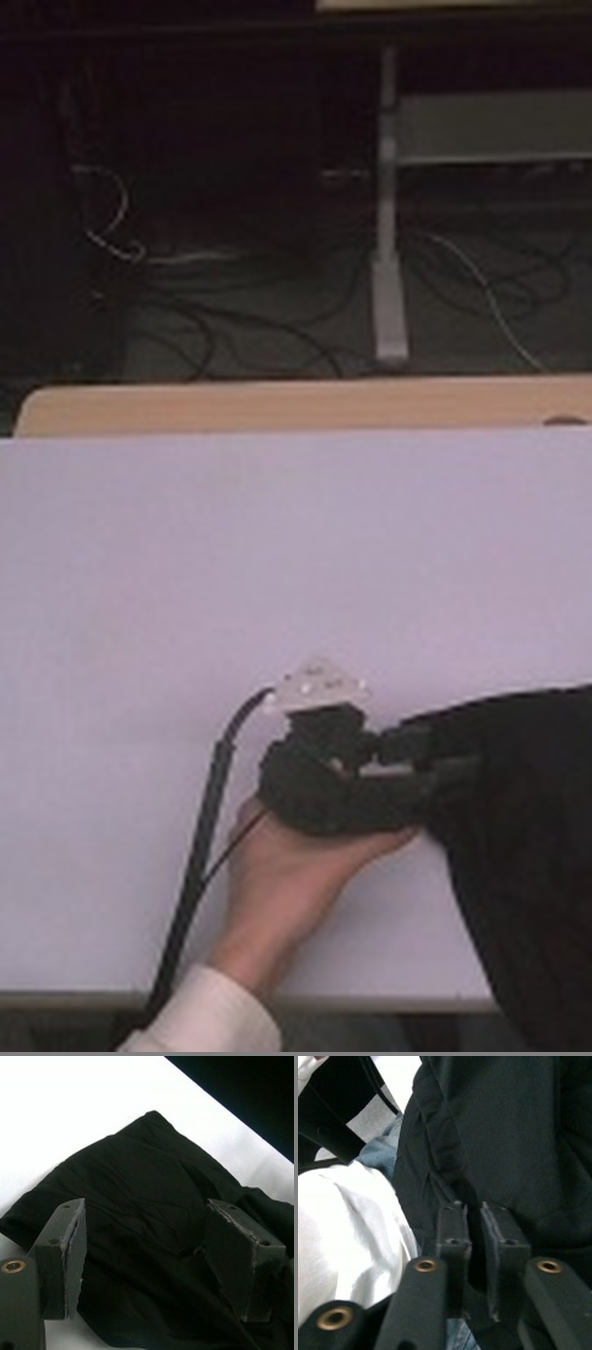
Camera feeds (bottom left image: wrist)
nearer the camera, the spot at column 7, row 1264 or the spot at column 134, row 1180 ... The spot at column 7, row 1264
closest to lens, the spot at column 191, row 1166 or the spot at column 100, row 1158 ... The spot at column 100, row 1158
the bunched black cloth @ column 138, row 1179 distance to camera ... 19.5 cm
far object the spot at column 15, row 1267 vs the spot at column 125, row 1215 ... The spot at column 125, row 1215
